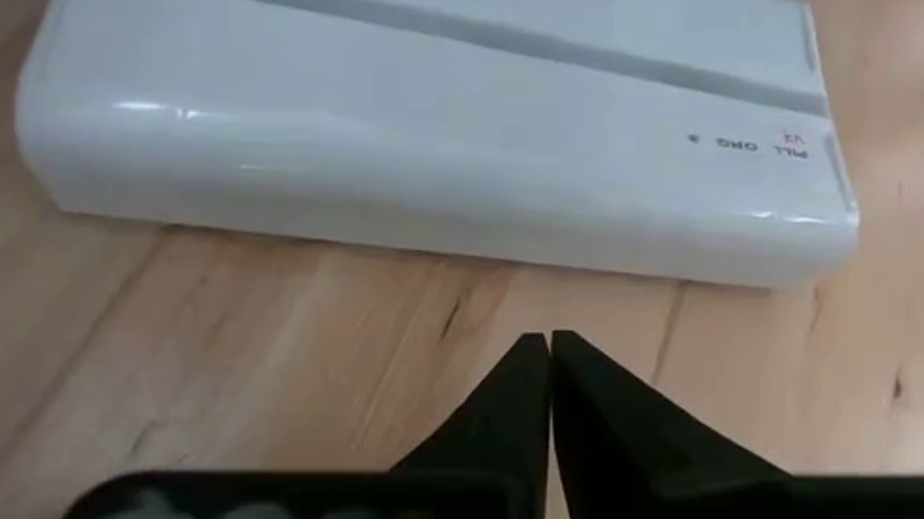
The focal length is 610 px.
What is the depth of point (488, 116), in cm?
13.0
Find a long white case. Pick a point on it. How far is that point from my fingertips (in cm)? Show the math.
Where the fingertips would meet: pixel (554, 361), depth ≈ 11.0 cm
Long white case: pixel (439, 99), depth ≈ 12.7 cm
Ahead = object depth − fingertip depth = 12.7 − 11.0 = 1.7 cm
Right of the fingertips ≈ -2.2 cm
Down from the fingertips ≈ -5.2 cm
Straight-line distance = √(ahead² + right² + down²) = √(1.7² + (-2.2)² + (-5.2)²) = 5.9 cm
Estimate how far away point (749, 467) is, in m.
0.060
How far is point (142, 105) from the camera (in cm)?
10.8
